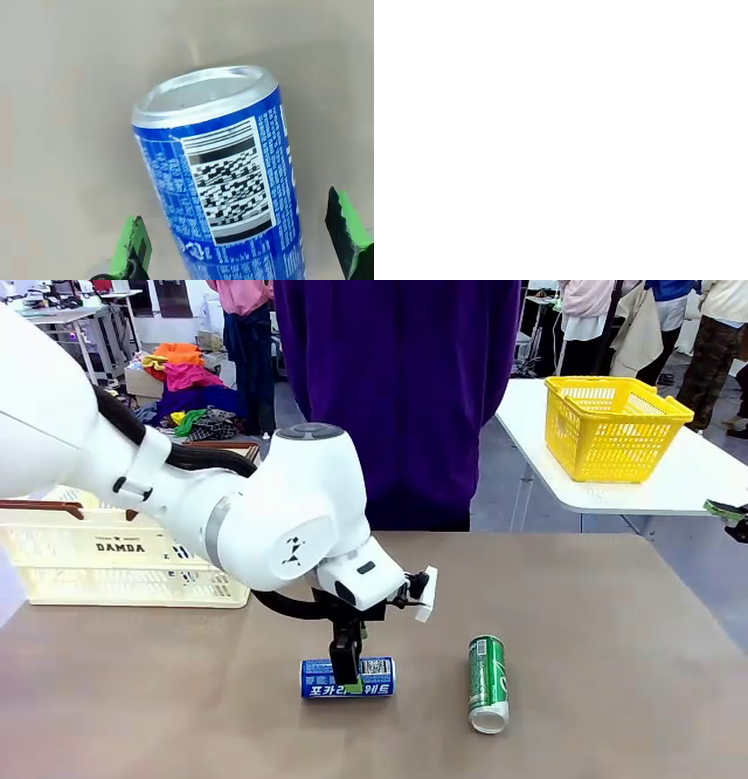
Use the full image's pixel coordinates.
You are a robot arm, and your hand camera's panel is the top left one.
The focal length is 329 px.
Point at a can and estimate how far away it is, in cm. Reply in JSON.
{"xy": [220, 197], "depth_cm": 9.6}
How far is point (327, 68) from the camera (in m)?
0.135
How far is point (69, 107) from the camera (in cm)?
13.8
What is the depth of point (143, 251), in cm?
12.9
